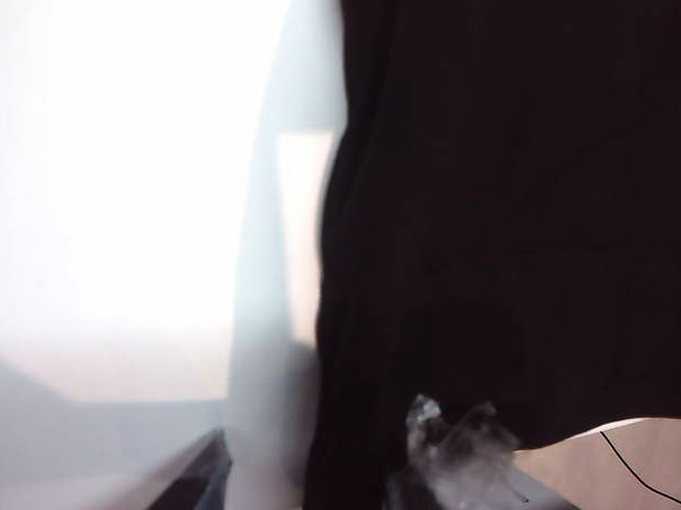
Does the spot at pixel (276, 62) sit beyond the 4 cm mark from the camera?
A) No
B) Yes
B
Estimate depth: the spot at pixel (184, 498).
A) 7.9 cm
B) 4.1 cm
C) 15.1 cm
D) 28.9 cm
A
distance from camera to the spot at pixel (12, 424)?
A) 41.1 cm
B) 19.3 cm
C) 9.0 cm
C
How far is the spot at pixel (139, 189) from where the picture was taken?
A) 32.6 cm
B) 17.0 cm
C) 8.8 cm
C
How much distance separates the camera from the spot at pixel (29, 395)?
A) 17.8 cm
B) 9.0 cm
B
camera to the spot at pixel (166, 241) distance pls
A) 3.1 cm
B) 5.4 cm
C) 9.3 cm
C
